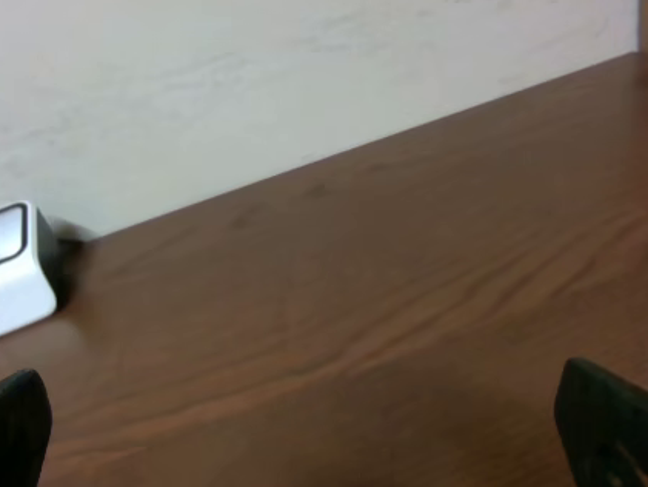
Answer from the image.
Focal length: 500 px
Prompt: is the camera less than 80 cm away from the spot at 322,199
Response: Yes

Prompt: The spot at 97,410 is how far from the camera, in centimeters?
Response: 35 cm

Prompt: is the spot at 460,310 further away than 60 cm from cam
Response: No

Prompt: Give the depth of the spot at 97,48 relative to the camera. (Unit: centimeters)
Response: 49 cm

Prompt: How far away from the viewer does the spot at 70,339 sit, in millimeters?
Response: 432 mm

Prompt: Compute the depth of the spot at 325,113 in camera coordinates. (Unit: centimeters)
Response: 58 cm

